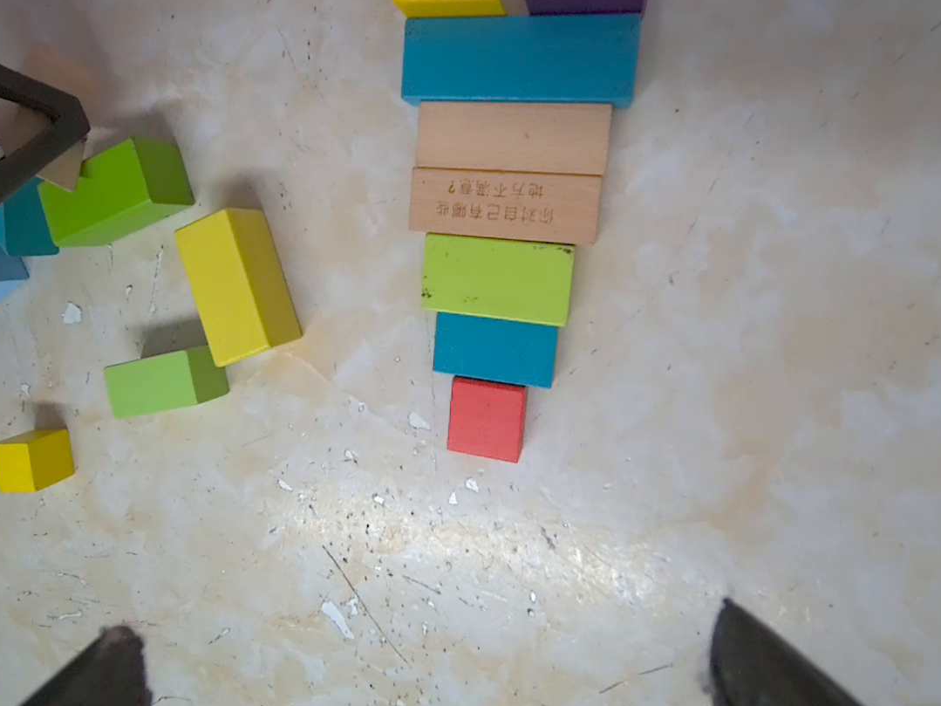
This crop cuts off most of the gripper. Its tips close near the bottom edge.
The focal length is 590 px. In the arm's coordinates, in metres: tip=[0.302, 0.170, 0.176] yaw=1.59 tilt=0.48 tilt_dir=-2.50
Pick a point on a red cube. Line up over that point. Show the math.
Red cube: at (487, 406)
Where the gripper would land: (544, 421)
Gap right in the picture ≈ -0.022 m
Gap up in the picture ≈ 0.007 m
Picture right, in the arm's axes = (cos(yaw), sin(yaw)) = (cos(1.59), sin(1.59)) = (-0.019, 1.000)
Picture up, in the arm's axes = (-sin(yaw), cos(yaw)) = (-1.000, -0.019)
Move = gap right × picture right + gap up × picture up = -0.022 × (-0.019, 1.000) + 0.007 × (-1.000, -0.019) = (-0.007, -0.022) m
New position = tip + move = (0.302, 0.170) + (-0.007, -0.022) = (0.295, 0.148) m
Distance to move = √((-0.007)² + (-0.022)²) = 0.023 m
Lined up before moving (within 0.02 m)? 0.023 ≥ 0.02, so no
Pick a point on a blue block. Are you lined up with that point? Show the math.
Blue block: at (521, 57)
Where the gripper would land: (544, 421)
Gap right in the picture ≈ -0.009 m
Gap up in the picture ≈ 0.134 m
Picture right, in the arm's axes = (cos(yaw), sin(yaw)) = (cos(1.59), sin(1.59)) = (-0.019, 1.000)
Picture up, in the arm's axes = (-sin(yaw), cos(yaw)) = (-1.000, -0.019)
Move = gap right × picture right + gap up × picture up = -0.009 × (-0.019, 1.000) + 0.134 × (-1.000, -0.019) = (-0.134, -0.012) m
New position = tip + move = (0.302, 0.170) + (-0.134, -0.012) = (0.168, 0.158) m
Distance to move = √((-0.134)² + (-0.012)²) = 0.135 m
Lined up (within 0.02 m)? 0.135 ≥ 0.02, so no
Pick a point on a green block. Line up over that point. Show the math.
Green block: at (487, 278)
Where the gripper would land: (544, 421)
Gap right in the picture ≈ -0.023 m
Gap up in the picture ≈ 0.056 m
Picture right, in the arm's axes = (cos(yaw), sin(yaw)) = (cos(1.59), sin(1.59)) = (-0.019, 1.000)
Picture up, in the arm's axes = (-sin(yaw), cos(yaw)) = (-1.000, -0.019)
Move = gap right × picture right + gap up × picture up = -0.023 × (-0.019, 1.000) + 0.056 × (-1.000, -0.019) = (-0.056, -0.024) m
New position = tip + move = (0.302, 0.170) + (-0.056, -0.024) = (0.246, 0.146) m
Distance to move = √((-0.056)² + (-0.024)²) = 0.061 m
Lined up before moving (within 0.02 m)? 0.061 ≥ 0.02, so no
